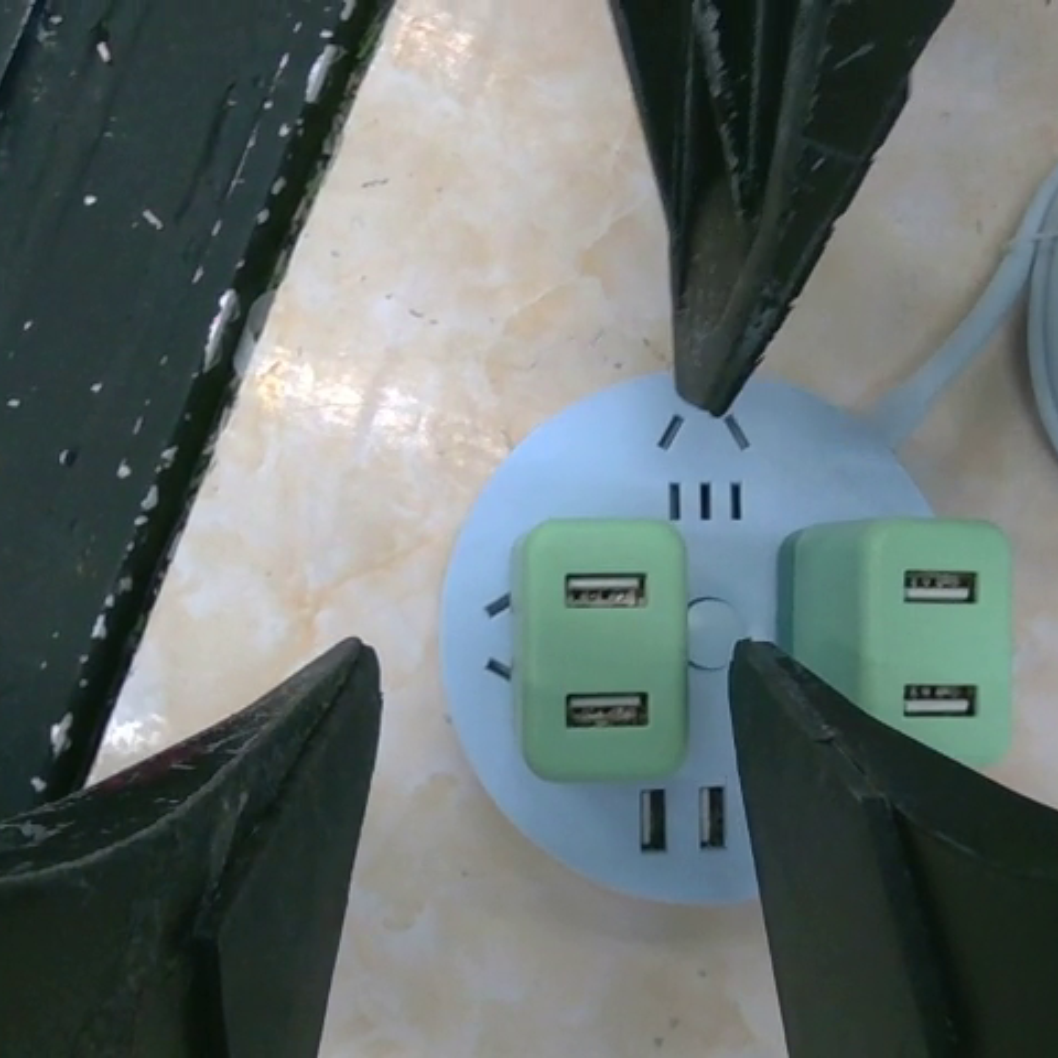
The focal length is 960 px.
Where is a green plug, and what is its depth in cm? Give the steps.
Position in the image: (600, 567)
Endpoints: (599, 521), (599, 779)
Apparent span = 779 - 521 = 258 px
Physical span ~ 3.9 cm
Distance from the camera = focal length * physical span / apparent span = 960 * 3.9 / 258 = 14.5 cm
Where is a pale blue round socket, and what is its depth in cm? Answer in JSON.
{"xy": [620, 461], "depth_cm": 19.2}
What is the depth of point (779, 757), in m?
0.116
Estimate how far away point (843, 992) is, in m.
0.092
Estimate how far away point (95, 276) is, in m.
0.209
